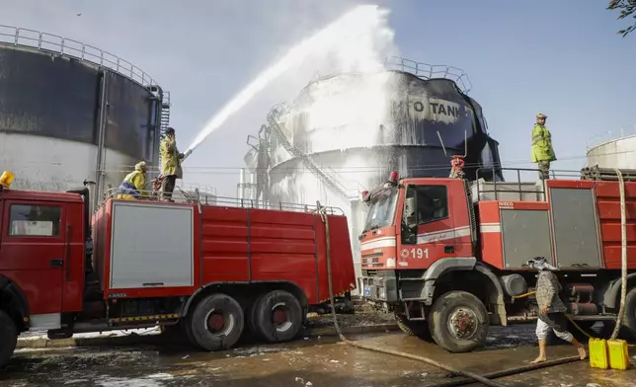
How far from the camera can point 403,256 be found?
26.3 ft

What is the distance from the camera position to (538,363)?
6.96m

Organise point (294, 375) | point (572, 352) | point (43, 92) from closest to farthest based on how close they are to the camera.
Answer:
point (294, 375)
point (572, 352)
point (43, 92)

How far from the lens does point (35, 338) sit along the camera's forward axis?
9.09 meters

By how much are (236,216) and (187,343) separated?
9.54ft

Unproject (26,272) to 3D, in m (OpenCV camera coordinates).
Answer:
(-4.49, 1.22, 6.96)

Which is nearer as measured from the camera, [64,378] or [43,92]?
[64,378]

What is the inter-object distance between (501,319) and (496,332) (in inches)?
97.7

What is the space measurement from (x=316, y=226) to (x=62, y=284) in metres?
4.87

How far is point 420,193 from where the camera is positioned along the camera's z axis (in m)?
8.35

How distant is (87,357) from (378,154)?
683 inches

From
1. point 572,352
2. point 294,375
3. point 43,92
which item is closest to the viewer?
point 294,375

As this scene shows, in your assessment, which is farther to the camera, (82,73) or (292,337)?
(82,73)

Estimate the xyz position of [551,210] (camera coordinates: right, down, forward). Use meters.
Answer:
(4.41, 0.33, 8.54)

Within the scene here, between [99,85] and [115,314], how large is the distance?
17094 mm

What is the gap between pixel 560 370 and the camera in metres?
6.78

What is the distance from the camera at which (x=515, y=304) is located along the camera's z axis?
839cm

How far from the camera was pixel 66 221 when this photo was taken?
7426mm

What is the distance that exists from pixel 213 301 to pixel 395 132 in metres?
16.6

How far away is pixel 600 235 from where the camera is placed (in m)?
8.61

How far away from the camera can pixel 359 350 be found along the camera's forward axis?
27.3 ft

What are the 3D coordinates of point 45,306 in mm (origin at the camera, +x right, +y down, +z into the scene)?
(-4247, 1765, 7059)

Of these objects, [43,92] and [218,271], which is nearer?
[218,271]
